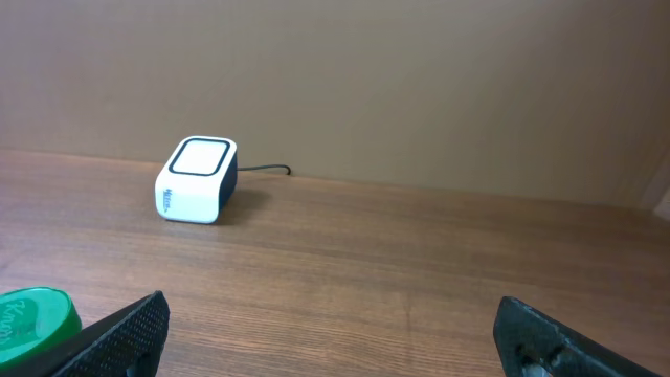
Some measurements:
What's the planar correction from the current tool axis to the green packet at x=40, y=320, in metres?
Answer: left by 0.179 m, down by 0.089 m
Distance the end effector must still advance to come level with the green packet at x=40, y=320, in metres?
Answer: 0.081 m
